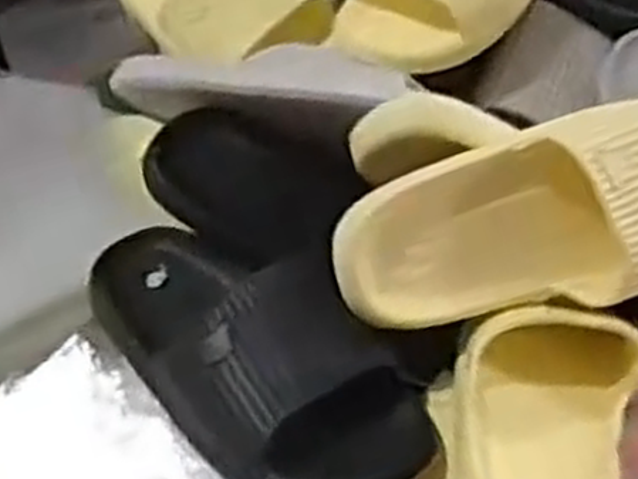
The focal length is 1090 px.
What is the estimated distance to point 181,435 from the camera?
0.646 meters

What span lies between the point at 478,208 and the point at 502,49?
8.34 inches

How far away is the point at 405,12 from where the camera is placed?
2.447 ft

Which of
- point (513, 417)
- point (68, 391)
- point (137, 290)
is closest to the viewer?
point (513, 417)

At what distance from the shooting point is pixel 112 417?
0.663 meters

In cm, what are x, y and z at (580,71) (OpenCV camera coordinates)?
(18.7, -12.1, 76.8)

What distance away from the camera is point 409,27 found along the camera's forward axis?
740 millimetres

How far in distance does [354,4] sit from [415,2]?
0.050 metres

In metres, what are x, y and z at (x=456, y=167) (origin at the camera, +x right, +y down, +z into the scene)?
(0.079, -0.042, 0.620)

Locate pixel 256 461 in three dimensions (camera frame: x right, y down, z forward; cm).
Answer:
(-3.5, 12.6, 62.8)

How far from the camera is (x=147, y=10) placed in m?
0.871

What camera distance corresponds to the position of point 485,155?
24.49 inches

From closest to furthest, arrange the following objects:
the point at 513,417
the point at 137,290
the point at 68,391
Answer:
the point at 513,417 < the point at 68,391 < the point at 137,290

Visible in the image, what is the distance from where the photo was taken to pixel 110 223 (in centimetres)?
92.9

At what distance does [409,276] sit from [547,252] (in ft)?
0.266

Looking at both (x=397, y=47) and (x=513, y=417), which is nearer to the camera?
(x=513, y=417)

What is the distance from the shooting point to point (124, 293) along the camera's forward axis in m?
0.761

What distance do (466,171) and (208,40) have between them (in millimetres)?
313

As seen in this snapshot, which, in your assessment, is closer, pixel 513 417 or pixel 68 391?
pixel 513 417

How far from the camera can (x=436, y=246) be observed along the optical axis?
0.628 metres

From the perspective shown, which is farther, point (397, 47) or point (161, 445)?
point (397, 47)

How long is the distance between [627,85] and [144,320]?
1.219ft

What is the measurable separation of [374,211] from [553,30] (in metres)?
0.243
